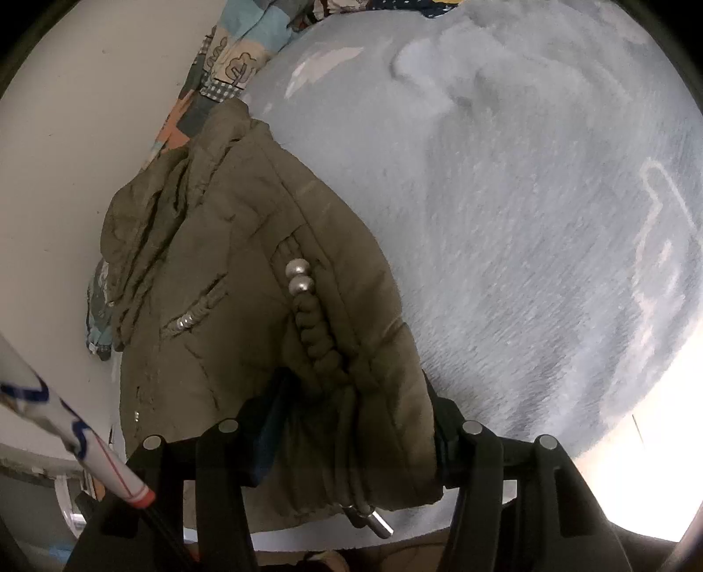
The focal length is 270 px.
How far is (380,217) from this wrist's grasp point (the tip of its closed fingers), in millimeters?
86

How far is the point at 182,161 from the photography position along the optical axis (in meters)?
0.299

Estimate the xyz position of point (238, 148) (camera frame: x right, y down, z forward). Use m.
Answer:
(-0.105, -0.150, 0.215)

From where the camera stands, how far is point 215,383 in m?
0.152

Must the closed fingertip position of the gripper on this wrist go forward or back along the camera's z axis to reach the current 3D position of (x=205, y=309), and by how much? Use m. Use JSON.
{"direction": "forward", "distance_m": 0.041}

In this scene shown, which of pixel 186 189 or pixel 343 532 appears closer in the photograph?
pixel 343 532

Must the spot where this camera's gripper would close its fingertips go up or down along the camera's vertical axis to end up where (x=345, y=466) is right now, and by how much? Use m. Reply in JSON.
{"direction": "down", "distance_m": 0.024}

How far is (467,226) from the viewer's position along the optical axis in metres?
0.112

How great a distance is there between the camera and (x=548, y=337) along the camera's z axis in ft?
0.286

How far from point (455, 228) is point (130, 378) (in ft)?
1.545

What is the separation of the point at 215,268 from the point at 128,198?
39.1cm

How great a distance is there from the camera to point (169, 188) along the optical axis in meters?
0.274

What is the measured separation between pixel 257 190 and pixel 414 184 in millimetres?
98

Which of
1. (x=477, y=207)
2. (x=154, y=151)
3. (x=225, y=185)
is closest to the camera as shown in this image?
(x=477, y=207)

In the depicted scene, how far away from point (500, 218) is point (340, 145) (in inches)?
5.20

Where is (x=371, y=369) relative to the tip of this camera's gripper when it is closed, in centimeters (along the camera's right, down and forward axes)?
(0.7, -1.4, -3.7)

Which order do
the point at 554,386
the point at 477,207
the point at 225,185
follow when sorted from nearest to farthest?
the point at 554,386, the point at 477,207, the point at 225,185

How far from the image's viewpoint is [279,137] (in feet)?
0.818

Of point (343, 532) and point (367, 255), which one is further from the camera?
point (343, 532)

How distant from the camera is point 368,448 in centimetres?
8.4

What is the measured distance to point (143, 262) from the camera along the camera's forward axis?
294 mm

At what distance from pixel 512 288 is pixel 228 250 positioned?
165 mm

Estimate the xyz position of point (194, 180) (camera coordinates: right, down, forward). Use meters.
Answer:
(-0.186, -0.152, 0.267)

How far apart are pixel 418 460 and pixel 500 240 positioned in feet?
0.307

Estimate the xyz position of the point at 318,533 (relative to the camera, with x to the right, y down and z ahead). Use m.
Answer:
(-0.021, 0.172, 0.148)

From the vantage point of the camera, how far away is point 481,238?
0.352ft
